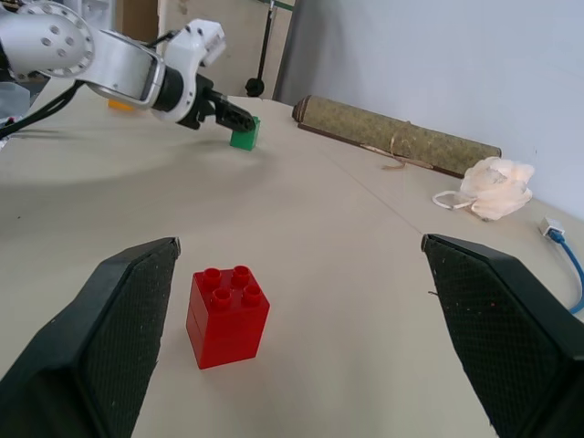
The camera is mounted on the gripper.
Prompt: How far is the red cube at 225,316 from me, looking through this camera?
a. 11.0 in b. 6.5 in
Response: b

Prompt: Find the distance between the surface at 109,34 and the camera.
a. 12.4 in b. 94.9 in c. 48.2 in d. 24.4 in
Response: a

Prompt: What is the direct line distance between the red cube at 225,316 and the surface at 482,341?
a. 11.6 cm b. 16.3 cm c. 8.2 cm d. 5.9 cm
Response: a

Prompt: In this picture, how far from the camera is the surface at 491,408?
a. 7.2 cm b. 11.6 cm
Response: a

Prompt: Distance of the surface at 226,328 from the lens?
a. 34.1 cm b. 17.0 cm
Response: b

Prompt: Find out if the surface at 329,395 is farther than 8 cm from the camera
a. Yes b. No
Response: a

